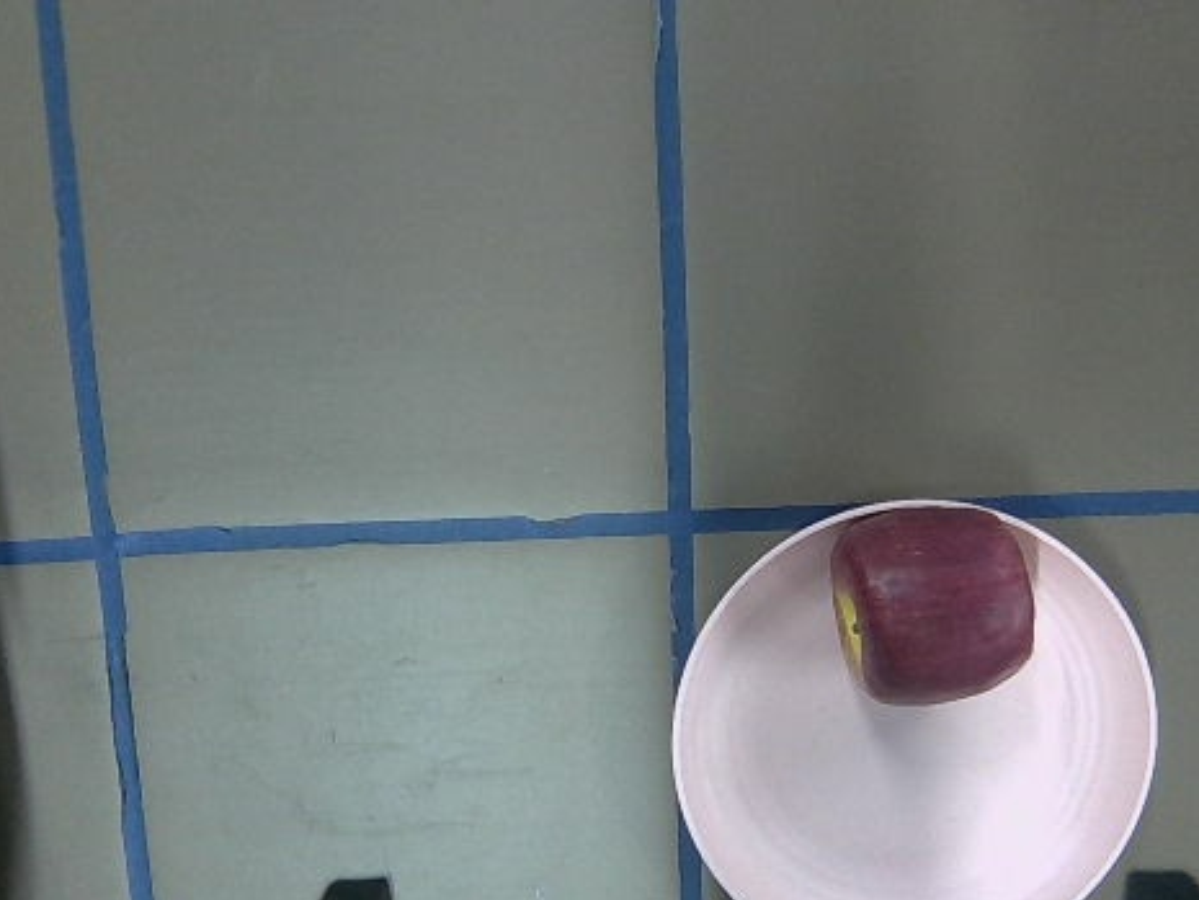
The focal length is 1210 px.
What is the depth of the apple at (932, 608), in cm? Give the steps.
Actual span ≈ 7.2 cm
Edges: (927, 509), (938, 703)
Span in pixels = sqrt((938 - 927)^2 + (703 - 509)^2) = 194 px
Distance = focal length * actual span / span in pixels = 1210 * 7.2 / 194 = 44.9 cm
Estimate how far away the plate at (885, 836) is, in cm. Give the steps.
Actual span ≈ 19.8 cm
Edges: (674, 736), (1156, 736)
Span in pixels = 1156 - 674 = 482 px
Distance = focal length * actual span / span in pixels = 1210 * 19.8 / 482 = 49.7 cm
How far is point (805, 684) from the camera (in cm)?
51.2
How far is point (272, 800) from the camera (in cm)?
52.3
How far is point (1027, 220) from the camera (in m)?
0.48
